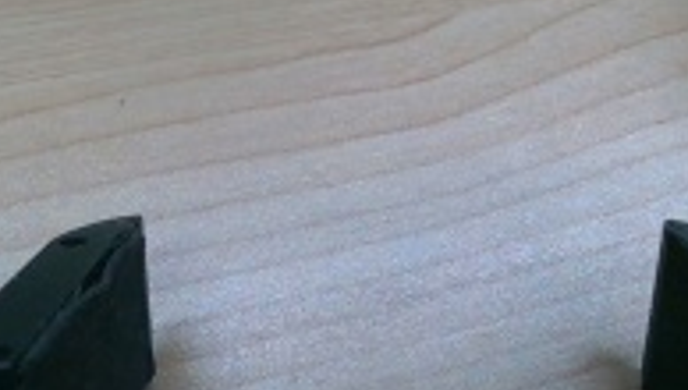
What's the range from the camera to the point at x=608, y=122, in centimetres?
Around 13 cm.
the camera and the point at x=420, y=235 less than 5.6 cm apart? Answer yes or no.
No.
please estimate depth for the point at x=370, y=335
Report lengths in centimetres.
Around 11 cm.
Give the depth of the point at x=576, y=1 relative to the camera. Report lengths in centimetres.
Around 15 cm.
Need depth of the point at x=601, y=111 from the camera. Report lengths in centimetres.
Around 13 cm.
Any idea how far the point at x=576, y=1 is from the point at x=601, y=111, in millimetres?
Around 26 mm.
